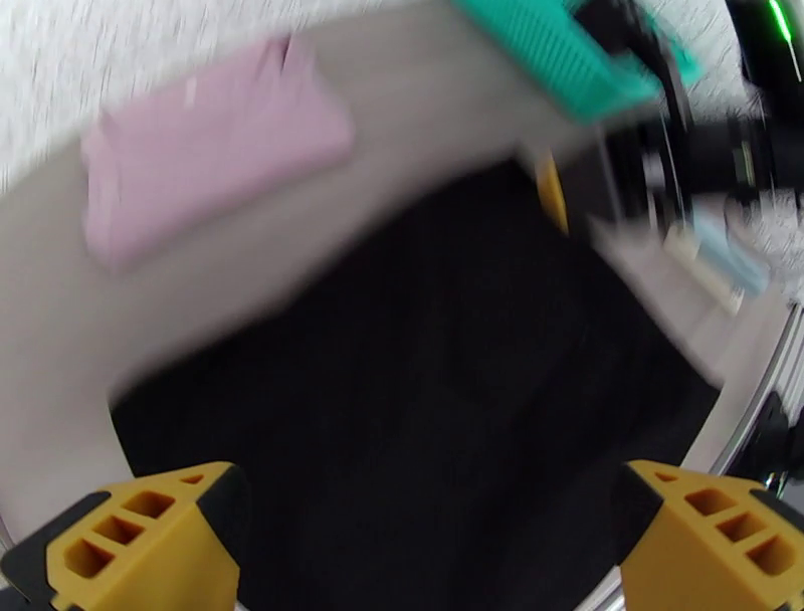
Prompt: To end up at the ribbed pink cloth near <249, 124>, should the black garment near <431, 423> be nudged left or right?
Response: Left

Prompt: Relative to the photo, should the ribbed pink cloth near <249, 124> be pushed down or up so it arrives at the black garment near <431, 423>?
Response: Down

